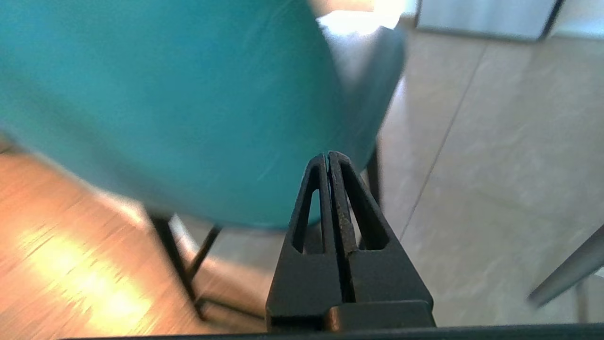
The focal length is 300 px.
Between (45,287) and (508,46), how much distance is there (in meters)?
2.206

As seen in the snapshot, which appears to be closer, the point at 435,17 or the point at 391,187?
the point at 391,187

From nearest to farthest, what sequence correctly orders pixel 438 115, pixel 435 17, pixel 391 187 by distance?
pixel 391 187, pixel 438 115, pixel 435 17

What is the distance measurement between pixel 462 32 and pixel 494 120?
0.788 meters

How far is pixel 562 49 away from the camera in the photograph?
1.490 m

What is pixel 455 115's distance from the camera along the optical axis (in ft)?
4.071

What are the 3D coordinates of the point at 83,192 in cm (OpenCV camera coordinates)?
(-86.6, 7.8, 117.3)

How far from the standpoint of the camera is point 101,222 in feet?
3.452

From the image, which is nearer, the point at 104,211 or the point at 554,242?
the point at 554,242

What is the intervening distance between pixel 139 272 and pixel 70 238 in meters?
0.337

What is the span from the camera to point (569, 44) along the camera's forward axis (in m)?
1.509

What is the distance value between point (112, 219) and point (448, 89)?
1.463m

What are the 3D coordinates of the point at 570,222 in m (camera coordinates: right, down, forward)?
(0.758, 0.142, 0.859)

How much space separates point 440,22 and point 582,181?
1166 millimetres

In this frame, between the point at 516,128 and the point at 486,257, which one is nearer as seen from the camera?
the point at 486,257

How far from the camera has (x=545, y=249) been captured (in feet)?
2.665

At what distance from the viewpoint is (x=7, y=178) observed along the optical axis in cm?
128.6

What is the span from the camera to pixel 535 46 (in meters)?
1.534

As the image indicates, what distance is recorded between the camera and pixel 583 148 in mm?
1041

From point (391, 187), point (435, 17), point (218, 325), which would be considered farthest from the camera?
point (435, 17)

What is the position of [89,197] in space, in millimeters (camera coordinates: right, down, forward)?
(-823, 96, 1147)

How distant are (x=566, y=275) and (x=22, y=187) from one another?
1800 mm

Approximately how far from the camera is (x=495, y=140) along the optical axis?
1.119 meters
